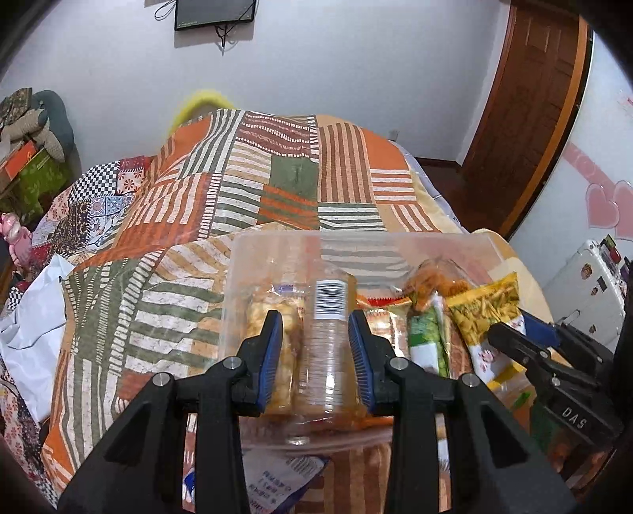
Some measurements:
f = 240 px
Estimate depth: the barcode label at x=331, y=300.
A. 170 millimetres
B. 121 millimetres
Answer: A
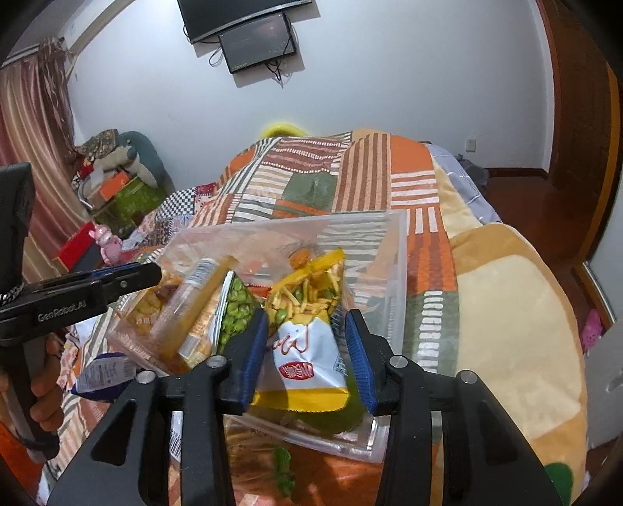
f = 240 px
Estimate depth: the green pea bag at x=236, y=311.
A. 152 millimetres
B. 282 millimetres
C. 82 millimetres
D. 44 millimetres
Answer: A
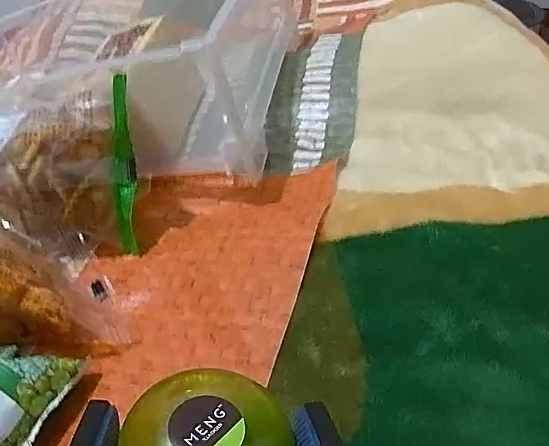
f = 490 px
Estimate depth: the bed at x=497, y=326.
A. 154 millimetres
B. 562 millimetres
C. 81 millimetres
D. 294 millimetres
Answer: A
